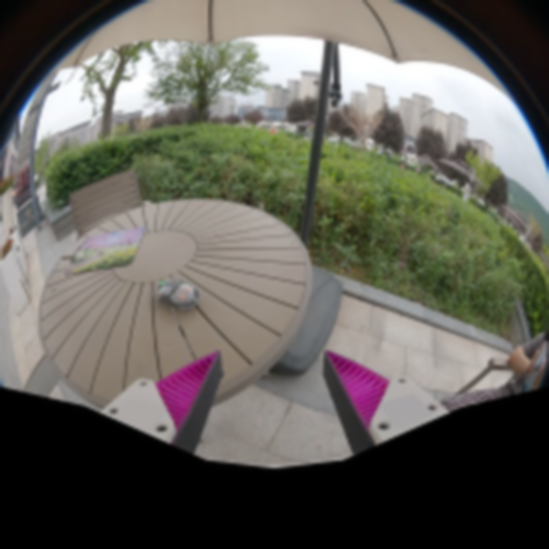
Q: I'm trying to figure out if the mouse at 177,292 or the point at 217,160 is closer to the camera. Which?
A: Of the mouse at 177,292 and the point at 217,160, the one in front from the camera's view is the mouse at 177,292.
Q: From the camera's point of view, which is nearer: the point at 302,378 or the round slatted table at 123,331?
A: Looking at the point at 302,378 and the round slatted table at 123,331, what sits nearer the lens is the round slatted table at 123,331.
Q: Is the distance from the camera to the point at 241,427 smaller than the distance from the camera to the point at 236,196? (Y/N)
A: Y
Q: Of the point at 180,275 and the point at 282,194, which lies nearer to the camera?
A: From the camera's viewpoint, the closer of the point at 180,275 and the point at 282,194 is the point at 180,275.
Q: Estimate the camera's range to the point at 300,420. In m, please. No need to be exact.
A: From where the picture was taken, the point at 300,420 is about 0.97 metres away.
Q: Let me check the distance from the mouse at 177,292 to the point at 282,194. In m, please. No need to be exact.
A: A straight line from the mouse at 177,292 to the point at 282,194 would be 1.70 metres long.
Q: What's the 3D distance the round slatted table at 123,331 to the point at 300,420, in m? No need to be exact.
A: The 3D distance between the round slatted table at 123,331 and the point at 300,420 comes to 1.05 metres.
